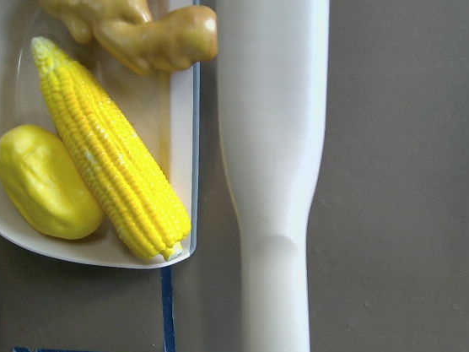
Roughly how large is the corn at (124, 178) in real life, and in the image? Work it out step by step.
Physical size ≈ 19.7 cm
Endpoints: (35, 38), (172, 254)
Size in the image = √((172 − 35)² + (254 − 38)²) = 256 px
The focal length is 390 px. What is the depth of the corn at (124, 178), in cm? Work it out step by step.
Distance = focal length × physical size ÷ size in the image = 390 × 19.7 ÷ 256 = 30.0 cm
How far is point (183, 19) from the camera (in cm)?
25.6
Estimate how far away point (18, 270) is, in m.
0.37
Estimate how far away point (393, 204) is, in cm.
30.3
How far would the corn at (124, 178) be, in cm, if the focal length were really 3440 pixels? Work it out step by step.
Distance = focal length × physical size ÷ size in the image = 3440 × 19.7 ÷ 256 = 264.7 cm
